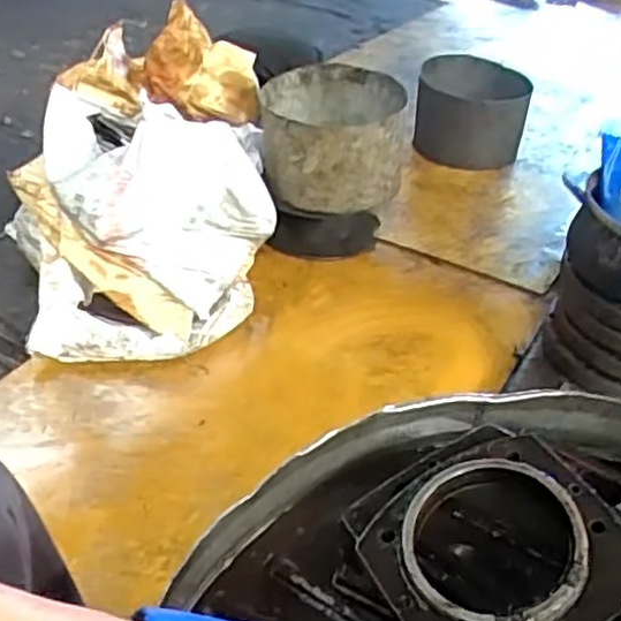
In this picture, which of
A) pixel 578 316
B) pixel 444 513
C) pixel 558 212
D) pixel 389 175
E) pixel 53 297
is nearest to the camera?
pixel 444 513

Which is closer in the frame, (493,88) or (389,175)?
(389,175)

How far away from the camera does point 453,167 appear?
186.5 cm

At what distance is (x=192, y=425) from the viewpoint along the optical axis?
1182 millimetres

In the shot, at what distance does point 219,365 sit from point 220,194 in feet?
1.05

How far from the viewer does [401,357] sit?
1310 millimetres

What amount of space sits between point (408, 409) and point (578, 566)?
0.608 feet

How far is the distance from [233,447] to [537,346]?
0.55m

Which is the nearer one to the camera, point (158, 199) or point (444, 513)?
point (444, 513)

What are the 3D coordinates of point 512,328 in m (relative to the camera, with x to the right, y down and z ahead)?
(0.355, 0.032, 1.326)

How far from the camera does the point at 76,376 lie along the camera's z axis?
1257 mm

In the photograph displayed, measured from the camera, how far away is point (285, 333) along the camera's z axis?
1.35 meters

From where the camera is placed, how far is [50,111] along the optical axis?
1.36 m

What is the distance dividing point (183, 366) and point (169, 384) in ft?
0.15

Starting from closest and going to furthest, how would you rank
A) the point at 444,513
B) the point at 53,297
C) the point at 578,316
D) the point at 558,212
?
the point at 444,513 → the point at 578,316 → the point at 53,297 → the point at 558,212

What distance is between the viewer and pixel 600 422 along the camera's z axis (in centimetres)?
62.7

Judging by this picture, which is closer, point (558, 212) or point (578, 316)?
point (578, 316)

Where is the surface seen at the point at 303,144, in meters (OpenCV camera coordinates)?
(-0.012, -0.299, 1.388)

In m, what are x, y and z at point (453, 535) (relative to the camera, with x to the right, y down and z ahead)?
(0.111, 0.175, 0.582)

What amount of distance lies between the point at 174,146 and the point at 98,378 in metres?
0.43

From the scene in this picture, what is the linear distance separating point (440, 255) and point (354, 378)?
15.92 inches

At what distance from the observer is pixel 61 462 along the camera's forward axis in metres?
1.14

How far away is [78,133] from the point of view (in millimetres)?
1367
